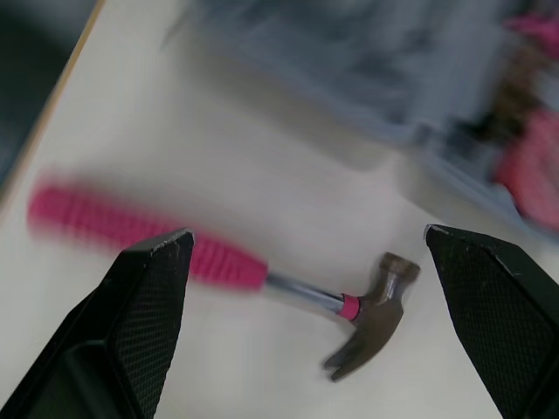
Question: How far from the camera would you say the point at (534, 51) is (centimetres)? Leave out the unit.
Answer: 17.4

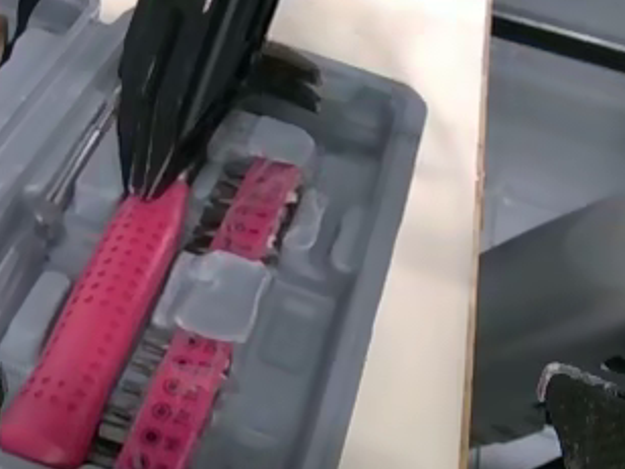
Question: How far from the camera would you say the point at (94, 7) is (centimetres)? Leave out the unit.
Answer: 30.0

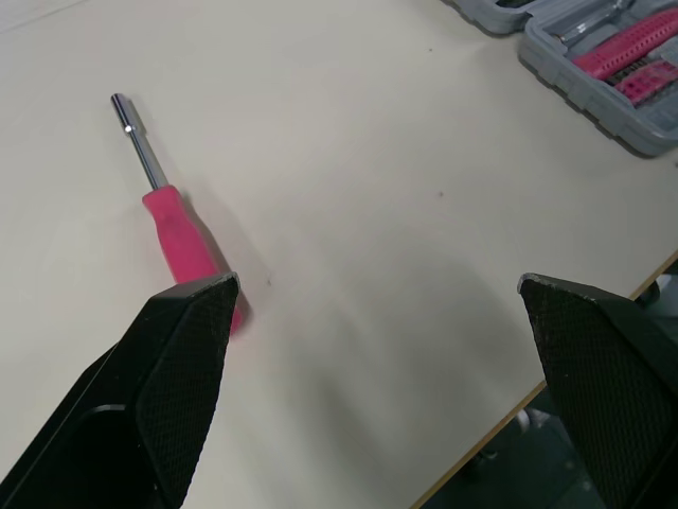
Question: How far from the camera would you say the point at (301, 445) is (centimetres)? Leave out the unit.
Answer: 16.3

